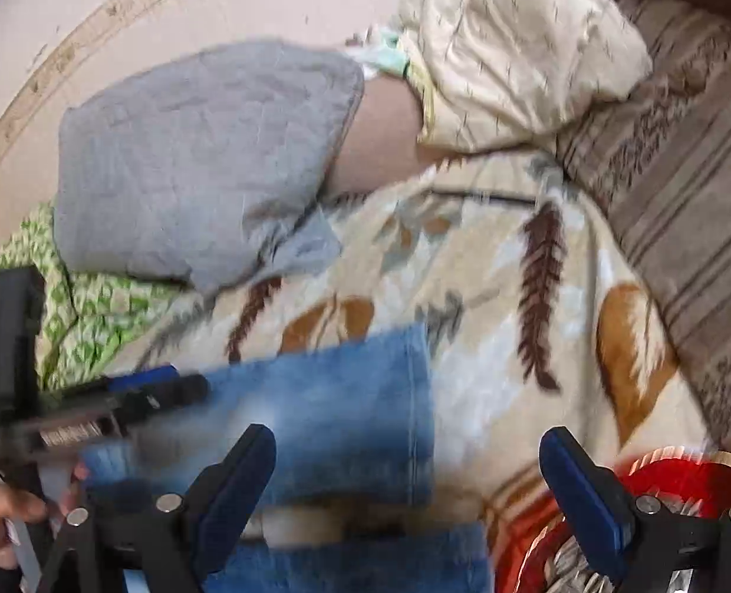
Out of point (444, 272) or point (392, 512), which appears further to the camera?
point (444, 272)

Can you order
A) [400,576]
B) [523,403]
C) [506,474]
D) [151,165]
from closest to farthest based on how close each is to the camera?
[400,576] < [506,474] < [523,403] < [151,165]

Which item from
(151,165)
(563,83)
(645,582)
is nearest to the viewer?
(645,582)

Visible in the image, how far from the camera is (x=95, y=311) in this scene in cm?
51.1

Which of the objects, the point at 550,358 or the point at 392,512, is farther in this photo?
the point at 550,358

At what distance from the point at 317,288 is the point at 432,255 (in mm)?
137

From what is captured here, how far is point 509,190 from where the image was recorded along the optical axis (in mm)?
427

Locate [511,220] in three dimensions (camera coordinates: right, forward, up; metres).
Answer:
(0.168, 0.392, 0.091)

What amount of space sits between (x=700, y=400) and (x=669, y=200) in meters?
0.19

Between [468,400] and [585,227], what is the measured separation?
237 mm

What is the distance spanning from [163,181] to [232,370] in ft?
0.91

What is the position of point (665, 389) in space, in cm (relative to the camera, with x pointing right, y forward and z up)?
(23.7, 20.8, -7.0)

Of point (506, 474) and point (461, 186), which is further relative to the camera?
point (461, 186)

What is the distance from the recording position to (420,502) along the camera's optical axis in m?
0.23

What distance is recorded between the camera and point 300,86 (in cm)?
42.5

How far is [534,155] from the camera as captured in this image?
46.0 cm

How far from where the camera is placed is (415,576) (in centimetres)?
17.7

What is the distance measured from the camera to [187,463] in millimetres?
310

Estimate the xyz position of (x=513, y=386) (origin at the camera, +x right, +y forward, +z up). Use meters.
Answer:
(0.120, 0.270, -0.072)

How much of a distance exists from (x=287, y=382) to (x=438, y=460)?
0.15 m

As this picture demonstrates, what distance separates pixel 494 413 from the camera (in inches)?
10.32

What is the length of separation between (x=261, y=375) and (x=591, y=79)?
1.656 feet

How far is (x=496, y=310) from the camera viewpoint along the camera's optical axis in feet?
1.04
